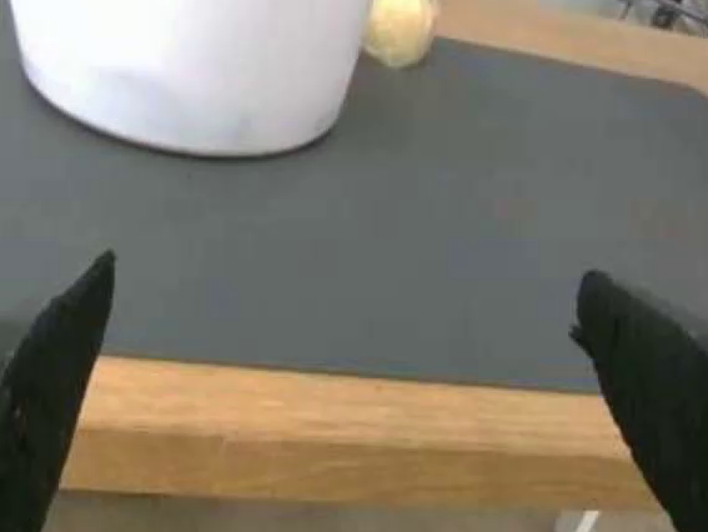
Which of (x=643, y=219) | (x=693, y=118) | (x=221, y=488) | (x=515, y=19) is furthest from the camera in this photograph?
(x=515, y=19)

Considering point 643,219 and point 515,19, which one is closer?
point 643,219

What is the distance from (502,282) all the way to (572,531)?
3.768 feet

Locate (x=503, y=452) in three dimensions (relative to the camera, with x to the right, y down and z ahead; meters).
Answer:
(0.054, 0.051, 0.226)

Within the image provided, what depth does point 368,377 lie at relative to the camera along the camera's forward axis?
0.228 m

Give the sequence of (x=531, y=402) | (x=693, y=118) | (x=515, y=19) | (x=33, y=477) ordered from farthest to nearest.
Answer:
(x=515, y=19) → (x=693, y=118) → (x=531, y=402) → (x=33, y=477)

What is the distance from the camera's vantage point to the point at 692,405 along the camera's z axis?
103mm

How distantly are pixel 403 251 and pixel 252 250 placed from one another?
2.94 inches

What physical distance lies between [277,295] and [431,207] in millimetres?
117

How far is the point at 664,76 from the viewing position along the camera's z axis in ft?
2.239

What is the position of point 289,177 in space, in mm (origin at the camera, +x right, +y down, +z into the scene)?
(-34, -34, 319)

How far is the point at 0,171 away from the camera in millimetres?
259

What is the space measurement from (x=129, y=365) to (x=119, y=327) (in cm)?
1.5

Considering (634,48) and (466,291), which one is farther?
(634,48)

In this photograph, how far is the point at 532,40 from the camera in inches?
26.01

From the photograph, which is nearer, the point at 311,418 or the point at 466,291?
the point at 311,418

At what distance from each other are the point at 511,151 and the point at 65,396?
0.361 meters

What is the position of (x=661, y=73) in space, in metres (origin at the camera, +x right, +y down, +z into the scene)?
(0.329, -0.155, 0.688)

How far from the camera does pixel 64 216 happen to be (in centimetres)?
24.7

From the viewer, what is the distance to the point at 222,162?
1.026 feet

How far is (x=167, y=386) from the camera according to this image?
200mm

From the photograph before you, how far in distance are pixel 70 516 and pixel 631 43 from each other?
104.1 centimetres

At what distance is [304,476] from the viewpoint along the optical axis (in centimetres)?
20.8
